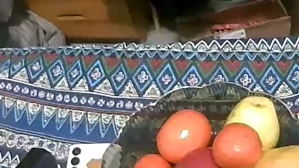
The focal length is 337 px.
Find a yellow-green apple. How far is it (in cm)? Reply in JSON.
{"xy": [257, 114], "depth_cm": 34.0}
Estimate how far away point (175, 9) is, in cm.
94.4
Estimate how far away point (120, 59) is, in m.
0.488
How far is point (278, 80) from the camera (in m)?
0.443
